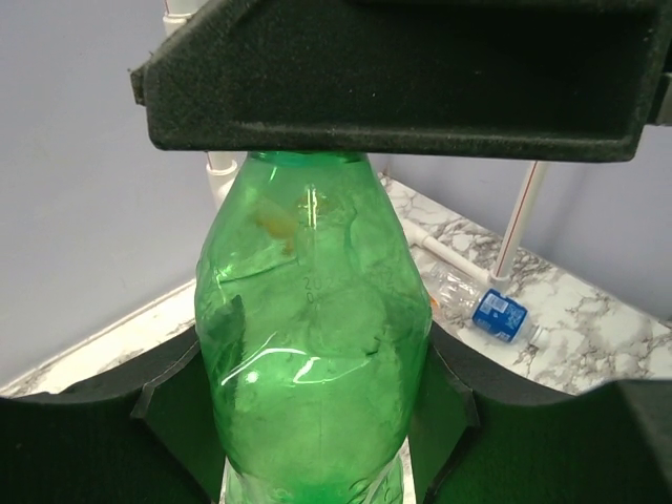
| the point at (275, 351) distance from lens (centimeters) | 8.4 |
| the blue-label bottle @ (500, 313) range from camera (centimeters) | 64.6 |
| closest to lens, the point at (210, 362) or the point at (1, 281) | point at (210, 362) |
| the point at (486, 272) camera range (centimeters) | 74.8 |
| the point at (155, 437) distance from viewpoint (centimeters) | 7.4 |
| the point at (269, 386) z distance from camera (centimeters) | 8.4 |
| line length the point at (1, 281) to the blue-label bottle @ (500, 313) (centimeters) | 71.9 |
